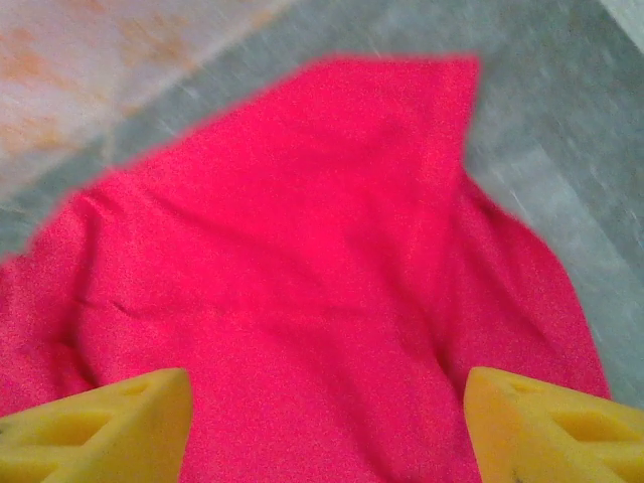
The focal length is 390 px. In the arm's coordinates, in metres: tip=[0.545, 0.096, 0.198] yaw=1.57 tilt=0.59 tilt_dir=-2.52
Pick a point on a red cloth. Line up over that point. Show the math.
Red cloth: at (307, 254)
Spot straight below the gripper: (421, 297)
Error right in the picture ~ -0.078 m
Error up in the picture ~ 0.027 m
Picture right, in the arm's axes = (cos(yaw), sin(yaw)) = (cos(1.57), sin(1.57)) = (0.001, 1.000)
Picture up, in the arm's axes = (-sin(yaw), cos(yaw)) = (-1.000, 0.001)
Move = error right * picture right + error up * picture up = -0.078 * (0.001, 1.000) + 0.027 * (-1.000, 0.001) = (-0.027, -0.078) m
Goal = tip + move = (0.545, 0.096) + (-0.027, -0.078) = (0.518, 0.018) m
Length of the move = sqrt((-0.027)**2 + (-0.078)**2) = 0.083 m
Lined up before the move (within 0.02 m)? 0.083 >= 0.02, so no
